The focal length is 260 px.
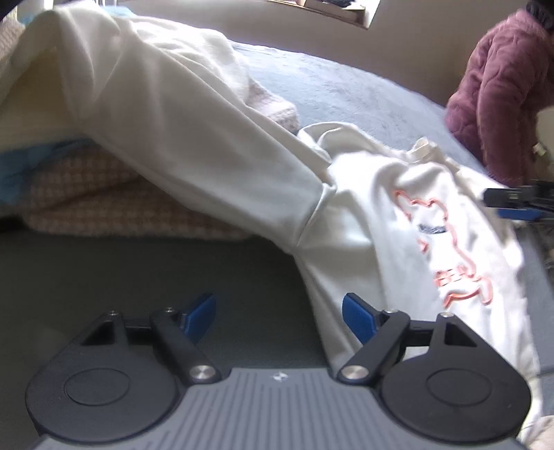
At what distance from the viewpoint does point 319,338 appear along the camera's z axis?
0.608 ft

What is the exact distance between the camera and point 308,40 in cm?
115.4

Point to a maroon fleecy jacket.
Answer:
(495, 89)

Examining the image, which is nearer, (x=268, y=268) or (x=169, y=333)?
(x=169, y=333)

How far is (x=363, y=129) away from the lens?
15.27 inches

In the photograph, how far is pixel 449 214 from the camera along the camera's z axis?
0.30 meters

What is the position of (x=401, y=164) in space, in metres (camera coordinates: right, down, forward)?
(0.163, -0.093, 0.314)

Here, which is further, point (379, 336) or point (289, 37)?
point (289, 37)

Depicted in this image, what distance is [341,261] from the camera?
19.3cm

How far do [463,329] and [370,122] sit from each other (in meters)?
0.42

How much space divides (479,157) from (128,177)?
77.7cm

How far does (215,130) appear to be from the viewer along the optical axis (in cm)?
18.3

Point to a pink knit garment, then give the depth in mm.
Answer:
(104,193), 196 mm

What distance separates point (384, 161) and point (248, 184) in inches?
7.71

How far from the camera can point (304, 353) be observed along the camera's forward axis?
0.18 meters

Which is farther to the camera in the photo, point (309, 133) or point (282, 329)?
point (309, 133)

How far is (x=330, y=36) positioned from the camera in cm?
114.3

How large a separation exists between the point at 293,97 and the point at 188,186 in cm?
30.3

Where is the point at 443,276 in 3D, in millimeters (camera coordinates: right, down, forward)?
(176, 48, 236)
